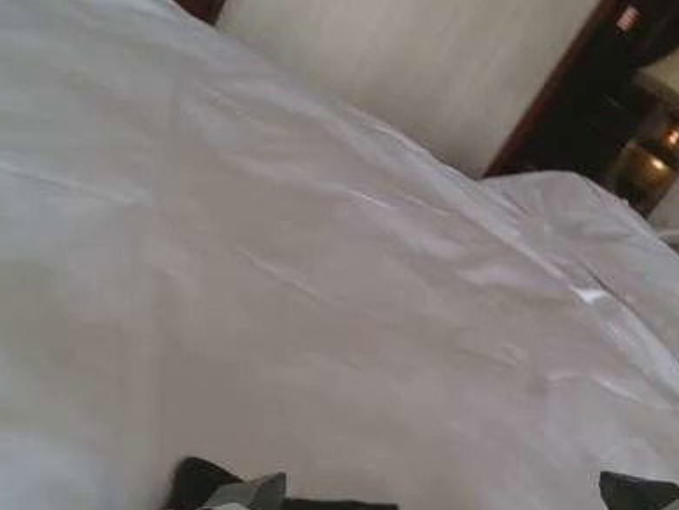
The estimated depth of the point at (137, 207) from the camera is 18.7 inches.
The camera sees the point at (0, 479) at a depth of 9.5 inches.
Between the point at (137, 207) and the point at (95, 440), the distance is 8.9 inches.
The point at (186, 426) is at a depth of 12.4 inches.
Relative to the camera, the point at (636, 35) sits at a depth of 129.0 inches.
Looking at the point at (361, 92) and the point at (95, 440), the one further back is the point at (361, 92).
The vector from the point at (636, 35) to the point at (0, 479) has a length of 140.9 inches.
